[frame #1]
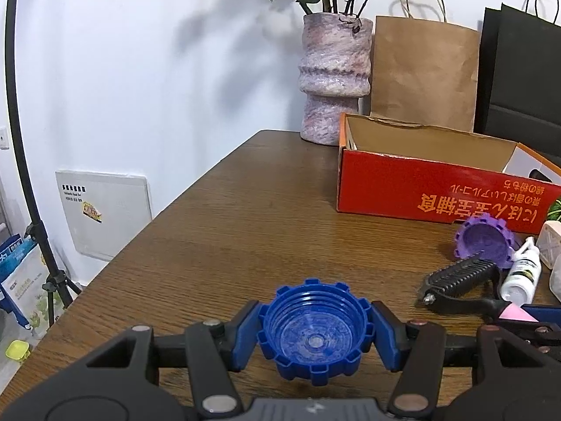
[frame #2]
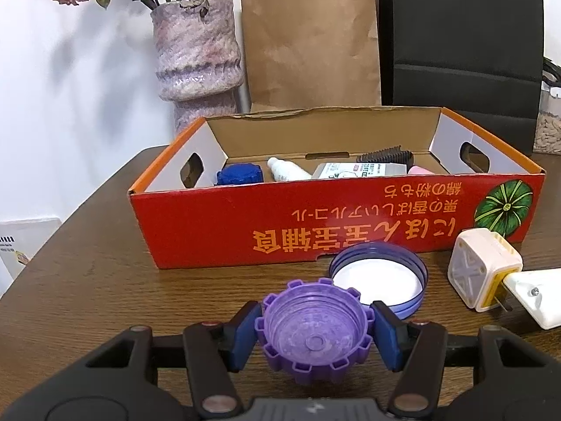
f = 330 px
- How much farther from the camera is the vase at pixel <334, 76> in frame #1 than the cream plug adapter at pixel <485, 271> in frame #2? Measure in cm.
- 33 cm
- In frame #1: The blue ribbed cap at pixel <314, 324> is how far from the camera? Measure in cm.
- ~14 cm
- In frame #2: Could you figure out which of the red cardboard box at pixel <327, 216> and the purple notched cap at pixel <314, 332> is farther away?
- The red cardboard box
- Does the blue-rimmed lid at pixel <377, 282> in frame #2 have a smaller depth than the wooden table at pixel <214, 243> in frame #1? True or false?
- True
